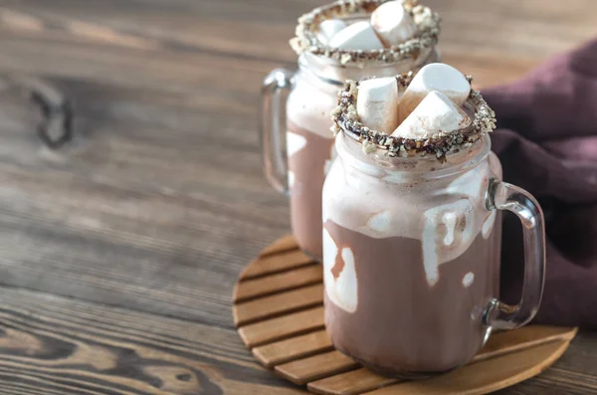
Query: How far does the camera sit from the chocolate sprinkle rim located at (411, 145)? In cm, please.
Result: around 58.0 centimetres
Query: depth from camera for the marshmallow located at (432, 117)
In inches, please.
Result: around 23.2 inches
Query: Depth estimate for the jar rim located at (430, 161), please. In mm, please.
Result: around 594 millimetres
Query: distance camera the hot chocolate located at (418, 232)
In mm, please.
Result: around 606 millimetres
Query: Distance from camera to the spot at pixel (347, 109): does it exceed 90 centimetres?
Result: no
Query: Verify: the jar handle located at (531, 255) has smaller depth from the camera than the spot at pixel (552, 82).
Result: yes
